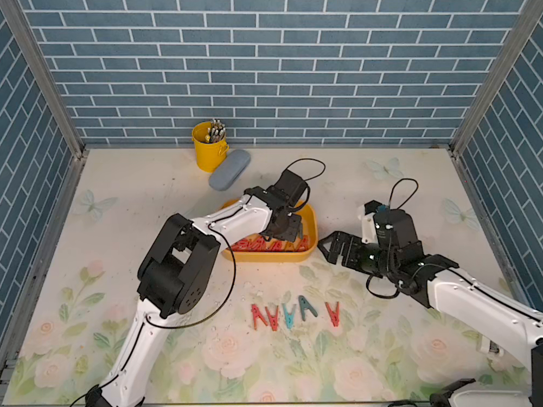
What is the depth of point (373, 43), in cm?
100.3
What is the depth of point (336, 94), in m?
1.115
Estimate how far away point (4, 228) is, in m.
0.905
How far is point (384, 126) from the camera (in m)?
1.220
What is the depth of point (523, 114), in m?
0.983
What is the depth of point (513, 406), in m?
0.518
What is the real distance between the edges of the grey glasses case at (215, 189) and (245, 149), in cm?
15.8
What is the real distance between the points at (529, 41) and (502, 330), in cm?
77.7
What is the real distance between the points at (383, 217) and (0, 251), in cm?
82.1
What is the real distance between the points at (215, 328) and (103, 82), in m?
0.706
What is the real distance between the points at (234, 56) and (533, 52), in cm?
71.7
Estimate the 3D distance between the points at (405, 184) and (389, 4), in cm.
48.2
